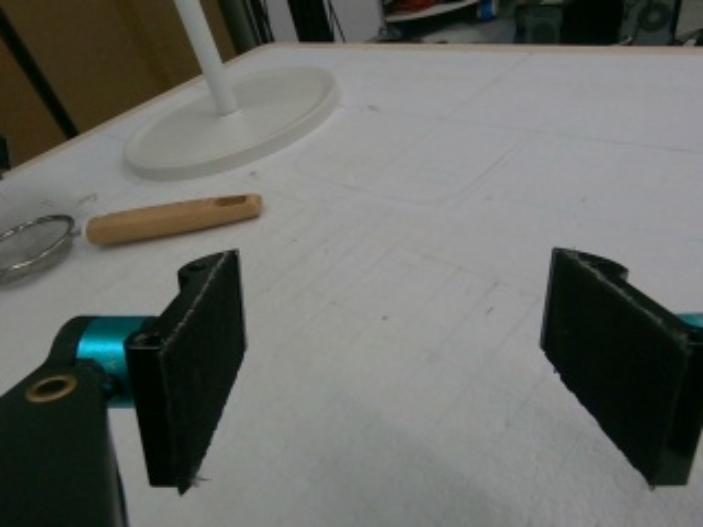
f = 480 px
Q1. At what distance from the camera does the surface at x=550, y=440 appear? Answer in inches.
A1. 6 in

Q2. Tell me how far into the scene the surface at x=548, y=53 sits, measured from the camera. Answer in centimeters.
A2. 40 cm

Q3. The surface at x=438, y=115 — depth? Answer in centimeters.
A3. 36 cm

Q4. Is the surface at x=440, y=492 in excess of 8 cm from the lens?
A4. yep

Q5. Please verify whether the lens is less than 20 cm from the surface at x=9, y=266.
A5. nope

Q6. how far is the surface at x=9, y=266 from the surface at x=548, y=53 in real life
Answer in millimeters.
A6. 436 mm

